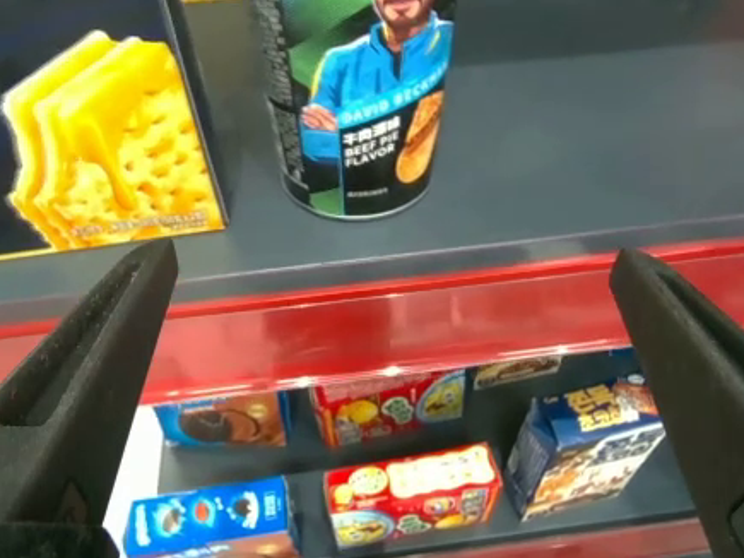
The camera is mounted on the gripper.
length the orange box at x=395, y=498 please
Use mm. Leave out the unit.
142
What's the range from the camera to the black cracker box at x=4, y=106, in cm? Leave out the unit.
17.1
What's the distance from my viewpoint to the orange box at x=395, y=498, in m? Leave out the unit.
0.454
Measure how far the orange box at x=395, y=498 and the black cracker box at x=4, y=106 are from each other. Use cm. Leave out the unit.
39.0
